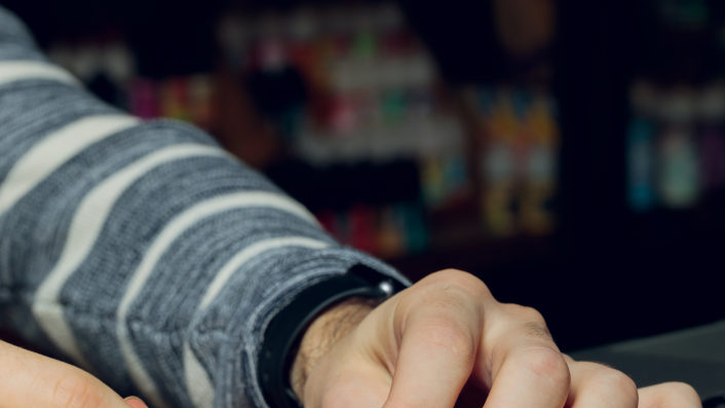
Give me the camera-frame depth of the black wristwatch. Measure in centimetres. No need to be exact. 72
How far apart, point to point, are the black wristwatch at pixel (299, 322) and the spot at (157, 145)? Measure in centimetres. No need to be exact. 17
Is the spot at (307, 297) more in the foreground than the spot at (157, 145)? yes
